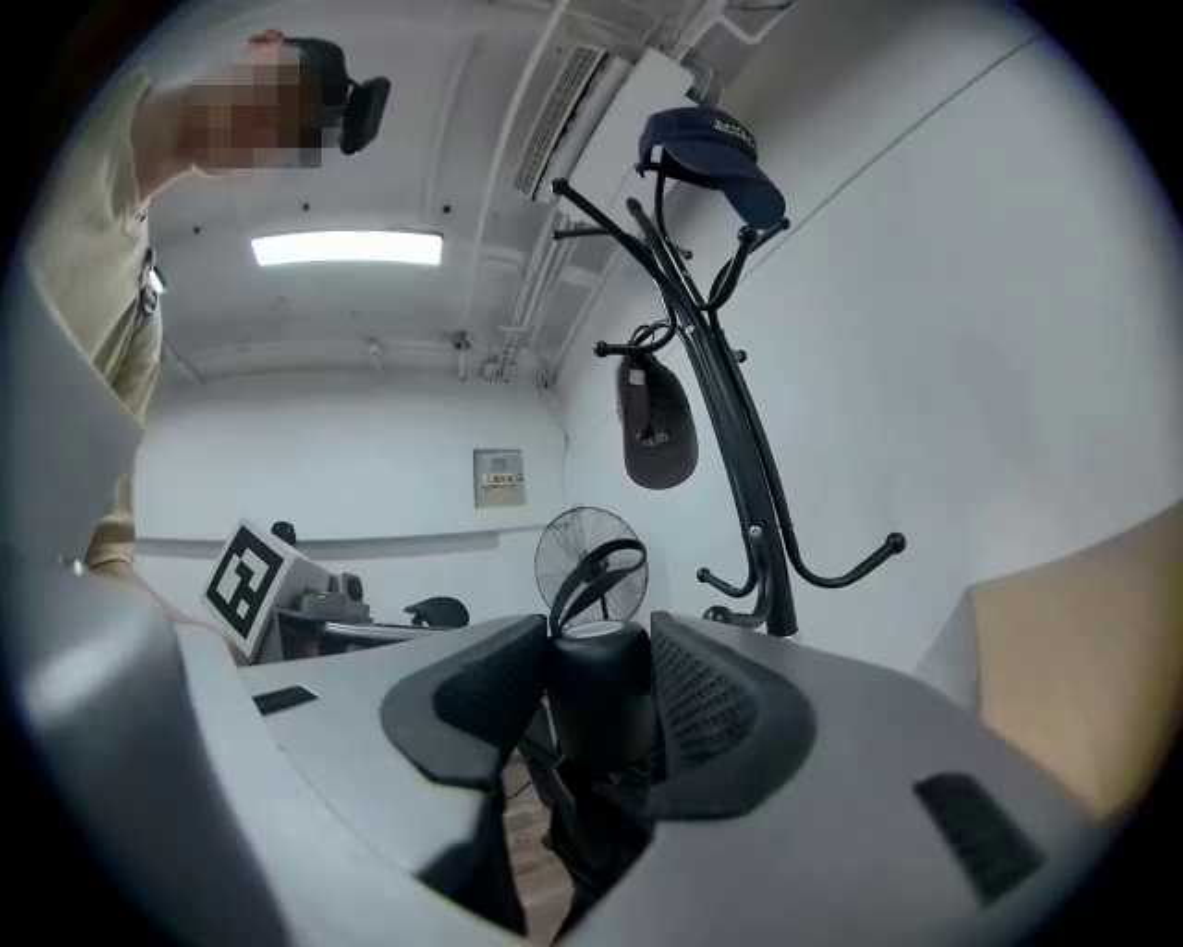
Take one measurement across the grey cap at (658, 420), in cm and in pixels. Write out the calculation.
Real size ~ 13.6 cm
Endpoints: (621, 425), (692, 416)
Size in pixels = sqrt((692 - 621)**2 + (425 - 416)**2) = 72 px
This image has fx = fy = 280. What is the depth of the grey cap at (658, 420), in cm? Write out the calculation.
Depth = focal length * real size / size in pixels = 280 * 13.6 / 72 = 52.9 cm
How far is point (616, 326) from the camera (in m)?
2.06
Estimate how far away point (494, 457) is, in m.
2.67
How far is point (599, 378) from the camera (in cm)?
231.3
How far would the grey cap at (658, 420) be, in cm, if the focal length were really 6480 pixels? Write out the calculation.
Depth = focal length * real size / size in pixels = 6480 * 13.6 / 72 = 1224.0 cm
